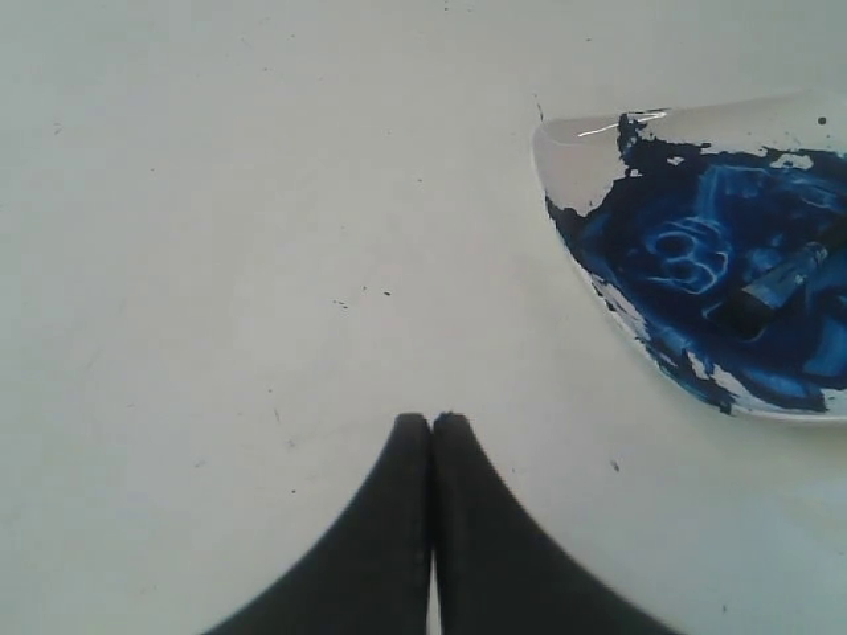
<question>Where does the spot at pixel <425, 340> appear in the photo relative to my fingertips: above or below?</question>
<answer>The spot at pixel <425, 340> appears above the fingertips in the photo.</answer>
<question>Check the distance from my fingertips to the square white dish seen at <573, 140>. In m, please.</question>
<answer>That's about 0.335 metres.</answer>
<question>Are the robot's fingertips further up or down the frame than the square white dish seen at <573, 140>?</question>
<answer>The robot's fingertips are further down in the frame.</answer>
